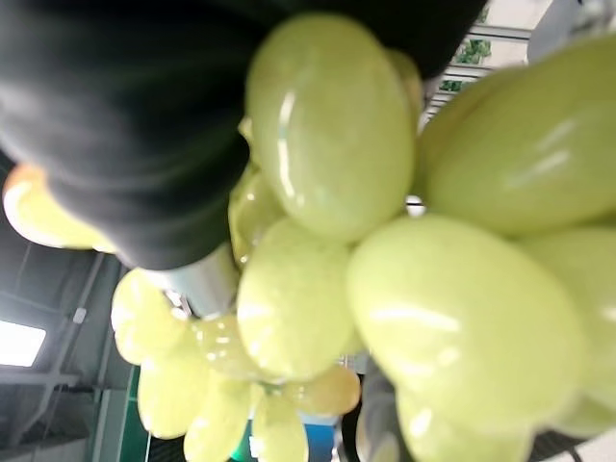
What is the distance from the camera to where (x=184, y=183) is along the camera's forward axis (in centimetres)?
5.6

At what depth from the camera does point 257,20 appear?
0.156 ft

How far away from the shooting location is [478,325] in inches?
1.81

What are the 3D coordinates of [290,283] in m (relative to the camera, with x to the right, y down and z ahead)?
(-0.001, 0.008, 0.063)

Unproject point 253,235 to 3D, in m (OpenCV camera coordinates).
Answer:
(-0.011, -0.003, 0.086)

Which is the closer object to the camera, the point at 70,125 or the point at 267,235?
the point at 70,125

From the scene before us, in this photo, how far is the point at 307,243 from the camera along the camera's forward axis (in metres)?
0.063

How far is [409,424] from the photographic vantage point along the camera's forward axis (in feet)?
0.229

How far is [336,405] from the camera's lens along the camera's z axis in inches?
4.99

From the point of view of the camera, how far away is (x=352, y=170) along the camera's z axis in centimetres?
5.1

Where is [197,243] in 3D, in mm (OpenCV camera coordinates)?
(-21, -1, 68)

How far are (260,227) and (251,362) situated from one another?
45 millimetres

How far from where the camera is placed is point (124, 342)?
0.334 ft

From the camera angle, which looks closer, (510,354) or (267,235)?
(510,354)

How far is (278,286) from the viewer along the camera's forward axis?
63mm

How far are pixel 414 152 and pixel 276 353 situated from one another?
48mm

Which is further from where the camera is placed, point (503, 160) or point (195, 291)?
point (195, 291)

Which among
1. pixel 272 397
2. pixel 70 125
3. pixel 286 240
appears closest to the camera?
pixel 70 125

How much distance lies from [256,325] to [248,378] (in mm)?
49

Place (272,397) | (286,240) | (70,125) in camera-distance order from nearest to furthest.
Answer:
(70,125), (286,240), (272,397)

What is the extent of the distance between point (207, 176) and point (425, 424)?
2.72 inches

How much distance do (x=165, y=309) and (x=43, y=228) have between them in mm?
41
